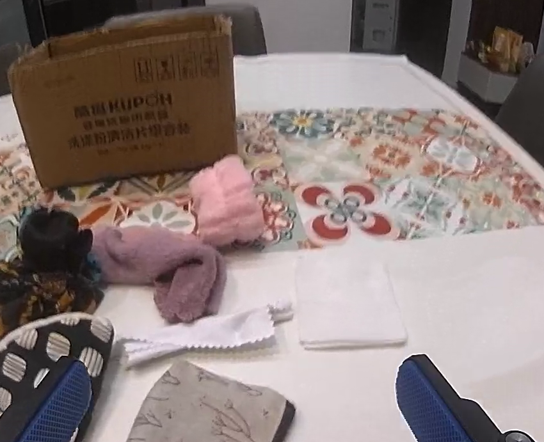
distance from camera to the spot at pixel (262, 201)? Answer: About 39.3 cm from the camera.
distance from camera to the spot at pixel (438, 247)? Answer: About 34.5 cm from the camera.
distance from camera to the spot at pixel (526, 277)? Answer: About 31.6 cm from the camera.
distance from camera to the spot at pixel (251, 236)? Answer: About 32.9 cm from the camera.
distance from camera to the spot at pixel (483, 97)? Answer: About 218.0 cm from the camera.
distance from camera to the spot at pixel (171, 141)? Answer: About 40.4 cm from the camera.
